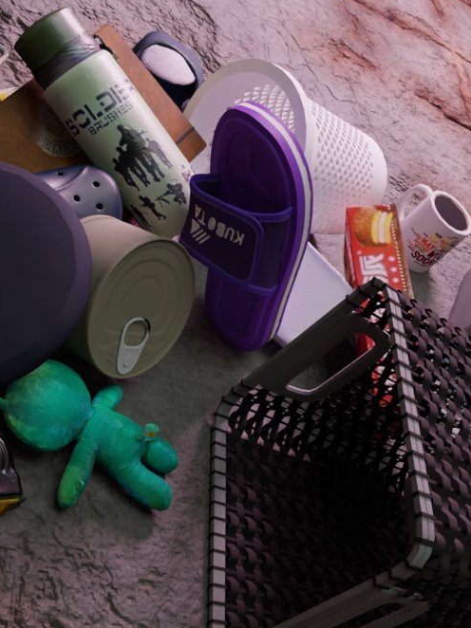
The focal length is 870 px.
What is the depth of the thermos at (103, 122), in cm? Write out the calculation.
Edges: (35, 22), (185, 221)
Real span across the line of sight: about 23.8 cm
Apparent span = sqrt((185 - 35)^2 + (221 - 22)^2) = 249 px
Distance = focal length * real span / apparent span = 870 * 23.8 / 249 = 83.2 cm
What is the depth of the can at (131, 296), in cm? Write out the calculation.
Edges: (119, 219), (119, 379)
Real span across the line of sight: about 13.9 cm
Apparent span = 379 - 219 = 160 px
Distance = focal length * real span / apparent span = 870 * 13.9 / 160 = 75.6 cm
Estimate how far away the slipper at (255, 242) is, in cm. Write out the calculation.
Edges: (269, 111), (225, 339)
Real span across the line of sight: about 21.3 cm
Apparent span = sqrt((269 - 225)^2 + (339 - 111)^2) = 232 px
Distance = focal length * real span / apparent span = 870 * 21.3 / 232 = 79.9 cm
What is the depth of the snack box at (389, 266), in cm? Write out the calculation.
Edges: (349, 207), (371, 349)
Real span across the line of sight: about 15.8 cm
Apparent span = sqrt((371 - 349)^2 + (349 - 207)^2) = 144 px
Distance = focal length * real span / apparent span = 870 * 15.8 / 144 = 95.5 cm
